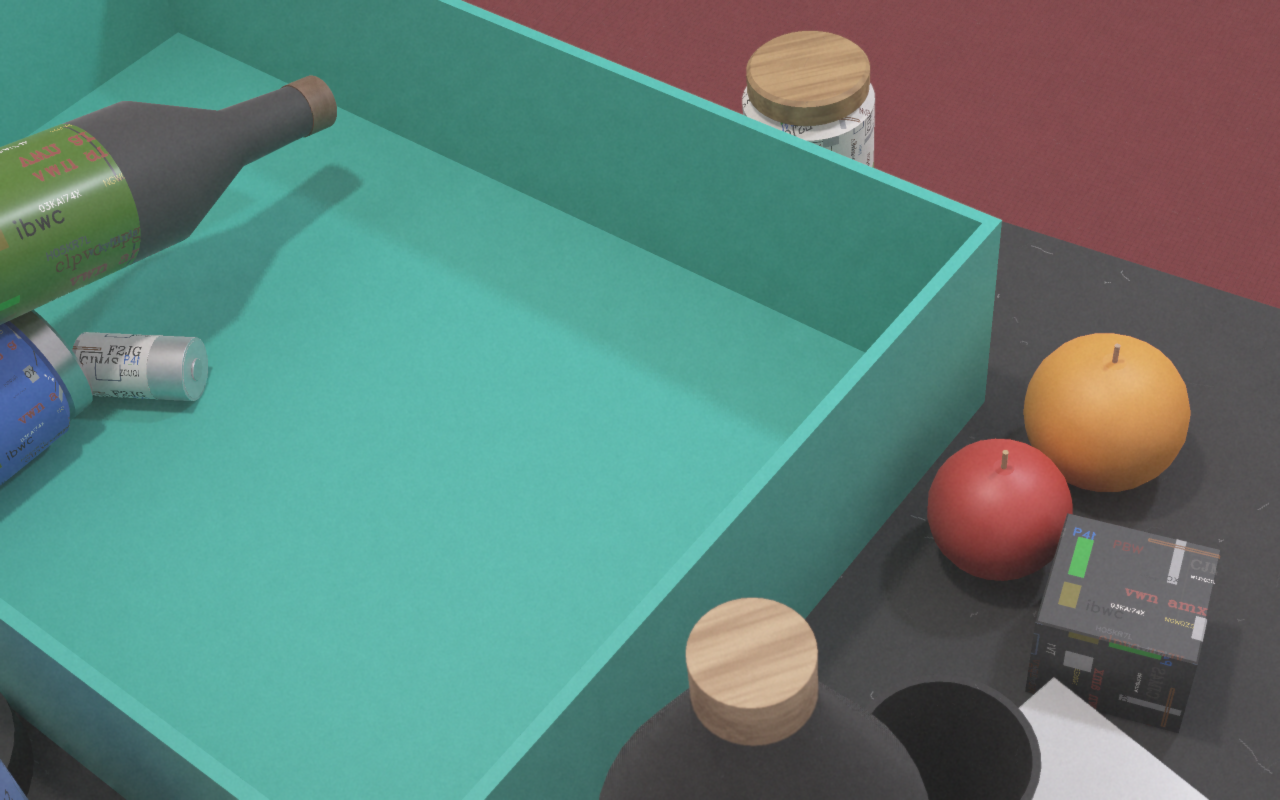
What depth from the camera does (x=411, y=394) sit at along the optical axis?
0.88 m

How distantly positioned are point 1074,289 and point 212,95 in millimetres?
539

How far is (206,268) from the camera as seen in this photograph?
961 millimetres

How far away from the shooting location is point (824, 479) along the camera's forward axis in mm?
719

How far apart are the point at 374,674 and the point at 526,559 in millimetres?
89

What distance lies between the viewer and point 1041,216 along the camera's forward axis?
2322mm

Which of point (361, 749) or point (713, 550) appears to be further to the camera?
point (361, 749)

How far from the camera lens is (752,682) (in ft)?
1.27

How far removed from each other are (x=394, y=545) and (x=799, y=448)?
229 mm

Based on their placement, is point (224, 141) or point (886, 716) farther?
point (224, 141)

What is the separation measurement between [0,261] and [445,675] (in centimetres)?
27.6

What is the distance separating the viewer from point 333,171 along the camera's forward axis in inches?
39.72

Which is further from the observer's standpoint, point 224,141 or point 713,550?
point 224,141

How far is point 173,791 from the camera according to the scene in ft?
2.17

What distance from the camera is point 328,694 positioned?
2.501 ft

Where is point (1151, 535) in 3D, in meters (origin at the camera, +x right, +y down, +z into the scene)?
(0.215, 0.057, 0.722)

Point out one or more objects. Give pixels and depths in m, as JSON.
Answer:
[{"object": "bottle", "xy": [130, 184], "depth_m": 0.827}]

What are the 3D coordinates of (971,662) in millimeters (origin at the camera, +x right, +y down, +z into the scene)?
(145, 115, 749)
